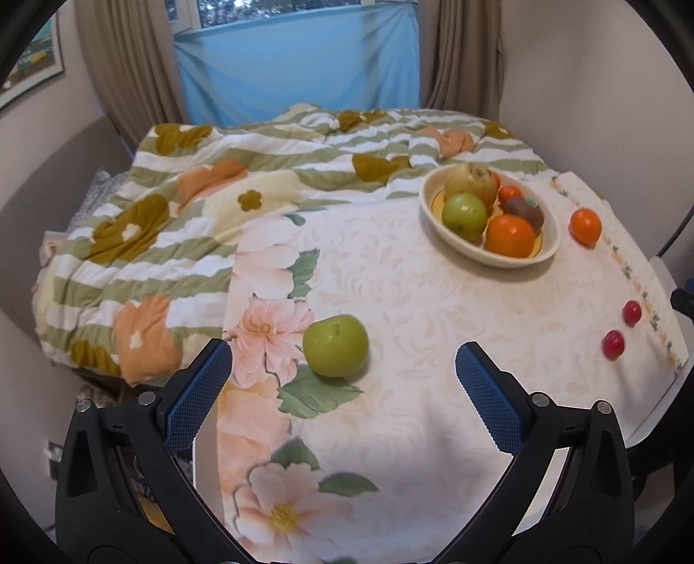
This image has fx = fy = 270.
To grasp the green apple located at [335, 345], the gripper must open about 2.0 in.
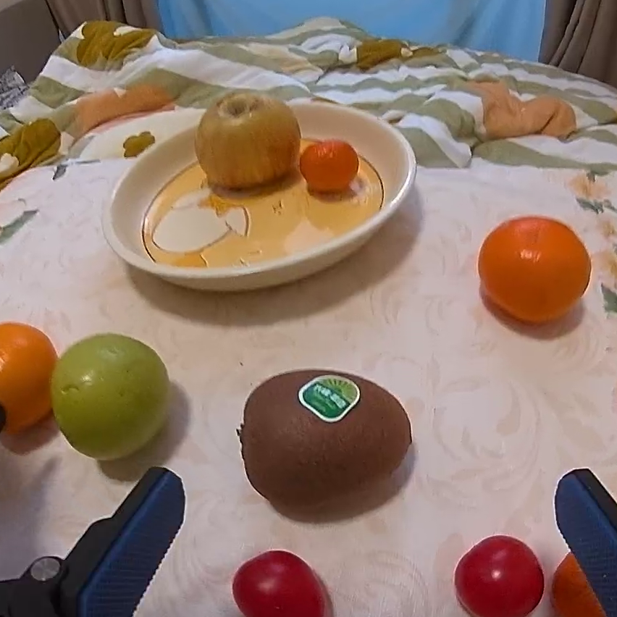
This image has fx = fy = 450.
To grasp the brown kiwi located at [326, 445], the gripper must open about 2.5 in.
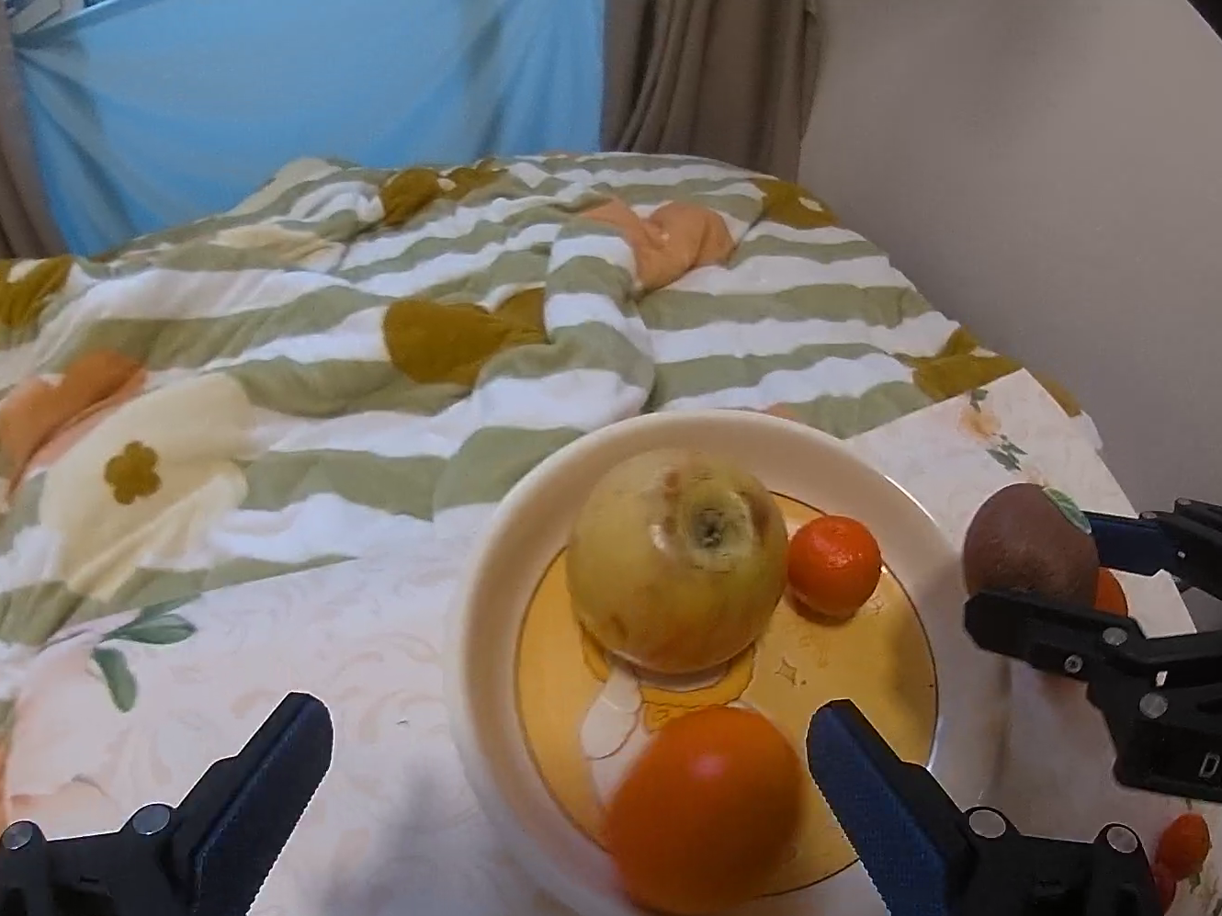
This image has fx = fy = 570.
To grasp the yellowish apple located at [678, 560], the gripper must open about 2.6 in.
